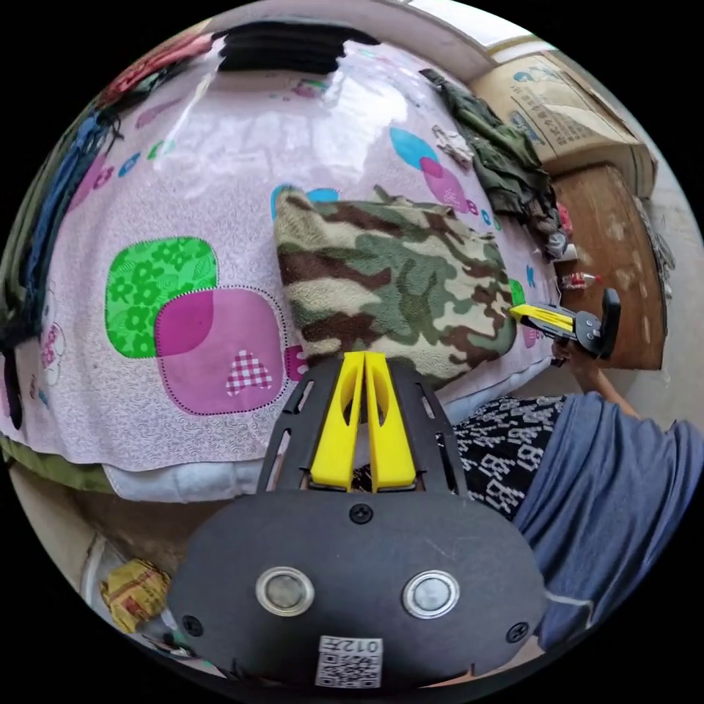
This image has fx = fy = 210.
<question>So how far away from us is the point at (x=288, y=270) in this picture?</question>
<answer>That's 17.6 cm.</answer>
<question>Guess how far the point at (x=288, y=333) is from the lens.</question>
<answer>The point at (x=288, y=333) sits about 21.3 cm away.</answer>
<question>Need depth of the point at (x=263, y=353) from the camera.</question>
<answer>The point at (x=263, y=353) sits about 20.2 cm away.</answer>
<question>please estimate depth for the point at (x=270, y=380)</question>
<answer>Roughly 20.6 cm.</answer>
